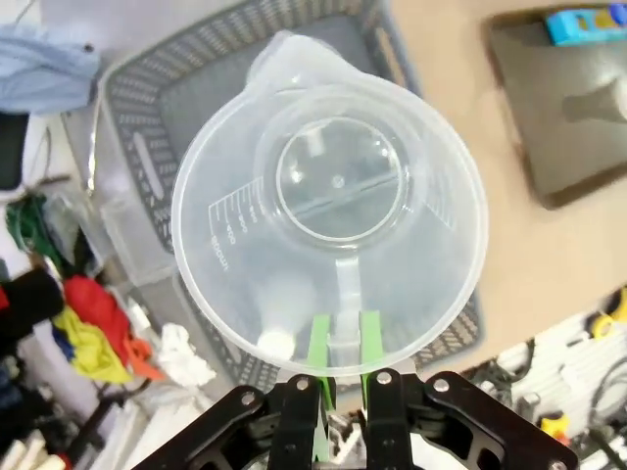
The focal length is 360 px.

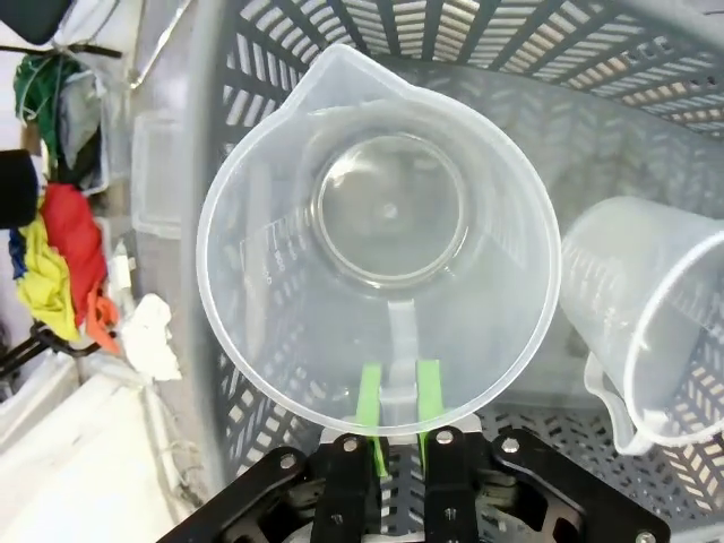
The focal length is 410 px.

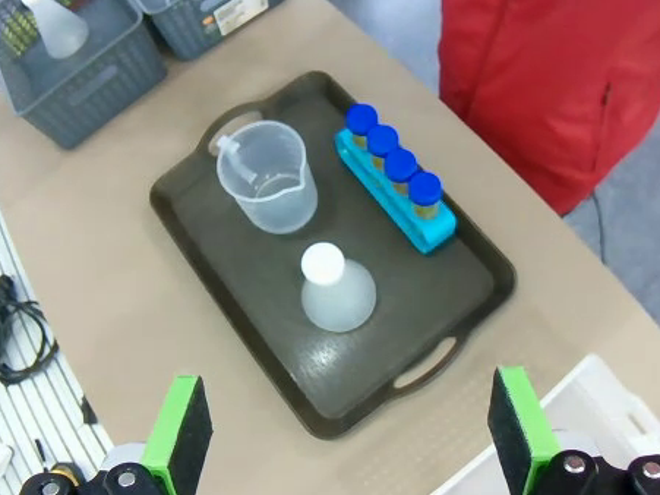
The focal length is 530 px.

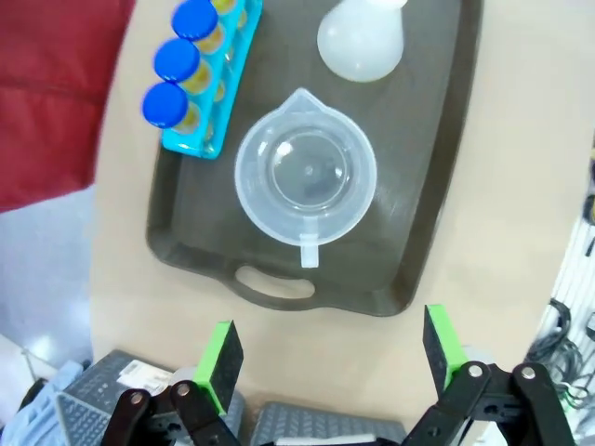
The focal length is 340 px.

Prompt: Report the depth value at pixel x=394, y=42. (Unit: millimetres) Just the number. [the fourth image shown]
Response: 250

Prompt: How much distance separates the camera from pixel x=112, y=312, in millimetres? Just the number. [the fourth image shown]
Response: 389

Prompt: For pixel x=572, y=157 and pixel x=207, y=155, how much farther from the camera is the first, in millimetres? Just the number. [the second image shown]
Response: 94

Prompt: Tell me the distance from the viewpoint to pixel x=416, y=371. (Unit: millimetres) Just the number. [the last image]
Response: 385

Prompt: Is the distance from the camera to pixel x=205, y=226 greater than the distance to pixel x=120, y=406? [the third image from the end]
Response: nope

